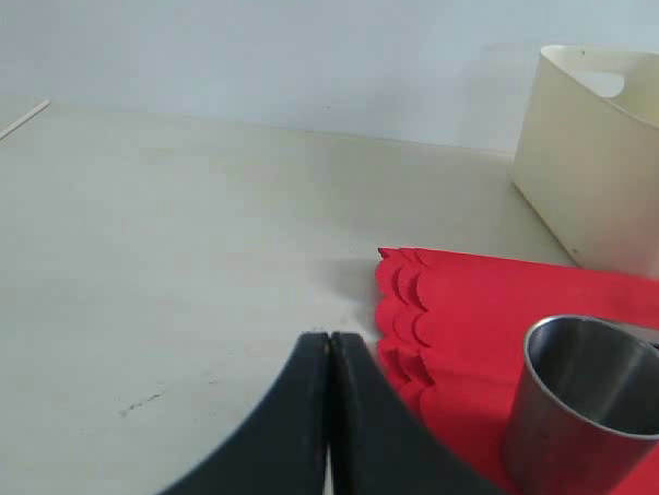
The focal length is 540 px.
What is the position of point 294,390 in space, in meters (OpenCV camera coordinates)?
(-0.006, 0.024, 0.090)

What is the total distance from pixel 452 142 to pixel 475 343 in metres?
0.388

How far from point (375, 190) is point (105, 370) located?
334 mm

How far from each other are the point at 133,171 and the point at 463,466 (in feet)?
1.782

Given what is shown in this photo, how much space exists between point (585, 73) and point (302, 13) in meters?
0.330

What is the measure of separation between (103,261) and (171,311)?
85 millimetres

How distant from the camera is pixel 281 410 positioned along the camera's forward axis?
84 mm

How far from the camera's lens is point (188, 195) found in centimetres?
52.5

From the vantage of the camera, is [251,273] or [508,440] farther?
[251,273]

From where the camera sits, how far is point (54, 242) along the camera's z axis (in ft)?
1.451

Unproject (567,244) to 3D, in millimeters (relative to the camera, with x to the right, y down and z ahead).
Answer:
(215, -3, 490)

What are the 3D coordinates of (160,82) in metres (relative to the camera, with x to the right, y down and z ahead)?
(-0.213, -0.207, 0.672)

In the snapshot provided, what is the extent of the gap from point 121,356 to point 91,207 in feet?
0.642

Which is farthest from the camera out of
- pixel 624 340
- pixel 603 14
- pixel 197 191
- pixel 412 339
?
pixel 603 14

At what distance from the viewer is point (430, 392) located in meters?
0.329

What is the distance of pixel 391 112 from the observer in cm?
67.8

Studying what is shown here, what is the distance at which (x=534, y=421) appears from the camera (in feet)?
0.856

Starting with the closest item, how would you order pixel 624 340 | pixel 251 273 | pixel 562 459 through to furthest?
pixel 562 459 < pixel 624 340 < pixel 251 273

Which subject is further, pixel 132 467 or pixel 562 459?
pixel 132 467

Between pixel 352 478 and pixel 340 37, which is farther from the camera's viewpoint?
pixel 340 37

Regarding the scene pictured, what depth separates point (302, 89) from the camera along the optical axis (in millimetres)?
666

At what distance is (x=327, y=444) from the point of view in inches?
4.04

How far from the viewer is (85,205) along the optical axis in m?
0.491
